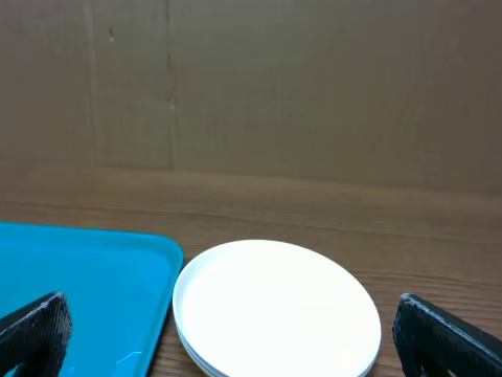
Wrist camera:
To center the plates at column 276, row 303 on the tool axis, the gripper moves 4.5 cm to the right and 17.7 cm down.
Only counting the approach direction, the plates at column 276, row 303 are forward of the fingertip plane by 19.1 cm.
